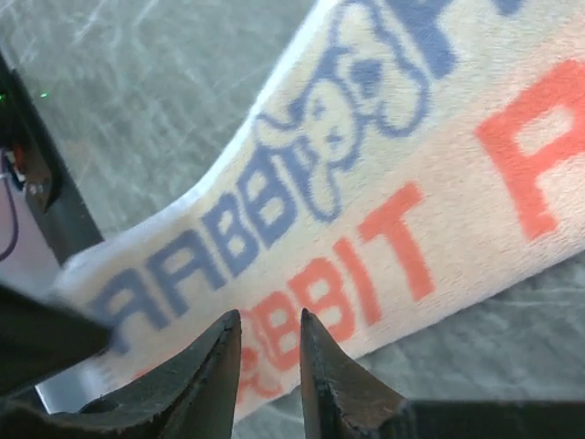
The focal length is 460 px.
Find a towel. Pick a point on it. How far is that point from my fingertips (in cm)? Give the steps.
Where the fingertips would meet: at (268, 322), depth ~ 14.9 cm
Towel: at (441, 139), depth ~ 15.8 cm
Ahead = object depth - fingertip depth = 15.8 - 14.9 = 0.9 cm
Right of the fingertips ~ 5.9 cm
Down from the fingertips ~ -6.2 cm
Straight-line distance = sqrt(ahead**2 + right**2 + down**2) = sqrt(0.9**2 + 5.9**2 + (-6.2)**2) = 8.6 cm
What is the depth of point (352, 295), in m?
0.207
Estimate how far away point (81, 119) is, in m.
0.368
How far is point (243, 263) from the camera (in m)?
0.255
